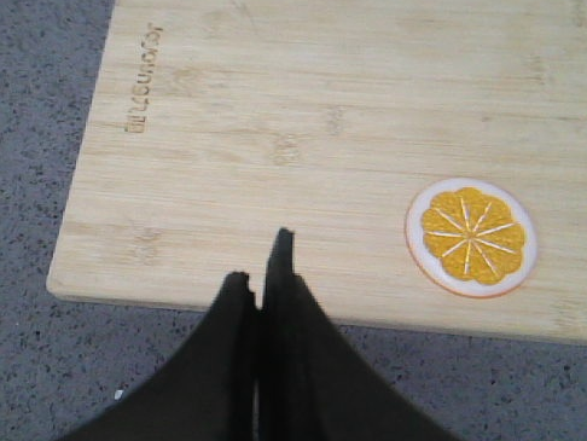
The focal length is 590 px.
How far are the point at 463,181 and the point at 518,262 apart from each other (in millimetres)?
44

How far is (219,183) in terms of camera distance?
0.291 metres

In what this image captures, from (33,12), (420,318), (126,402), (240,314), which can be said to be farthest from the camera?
(33,12)

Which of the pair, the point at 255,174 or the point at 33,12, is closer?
the point at 255,174

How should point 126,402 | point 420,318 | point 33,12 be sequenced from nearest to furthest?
1. point 126,402
2. point 420,318
3. point 33,12

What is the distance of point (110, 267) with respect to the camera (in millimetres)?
275

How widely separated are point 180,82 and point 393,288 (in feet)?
0.505

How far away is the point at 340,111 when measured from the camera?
1.002 ft

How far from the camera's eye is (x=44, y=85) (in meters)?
0.332

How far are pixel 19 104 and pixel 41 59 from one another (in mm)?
32

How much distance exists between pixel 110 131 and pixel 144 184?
0.121ft

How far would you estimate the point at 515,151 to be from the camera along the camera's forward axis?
0.296 m

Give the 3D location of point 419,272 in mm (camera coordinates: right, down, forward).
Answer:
(57, 23, 273)

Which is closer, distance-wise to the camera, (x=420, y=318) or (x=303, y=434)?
(x=303, y=434)

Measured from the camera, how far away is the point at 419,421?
74mm

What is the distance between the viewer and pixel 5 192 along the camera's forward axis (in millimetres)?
307

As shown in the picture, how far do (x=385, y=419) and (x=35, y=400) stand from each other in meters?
0.240

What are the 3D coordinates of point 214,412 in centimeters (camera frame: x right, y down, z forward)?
(-0.9, 2.3, 7.1)

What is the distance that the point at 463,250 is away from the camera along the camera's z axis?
0.273 meters

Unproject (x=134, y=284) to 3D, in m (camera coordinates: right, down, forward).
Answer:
(-0.073, 0.029, 0.272)

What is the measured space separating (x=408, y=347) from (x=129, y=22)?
0.751ft

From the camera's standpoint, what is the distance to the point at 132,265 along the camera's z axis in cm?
27.5

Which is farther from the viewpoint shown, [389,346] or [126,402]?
[389,346]
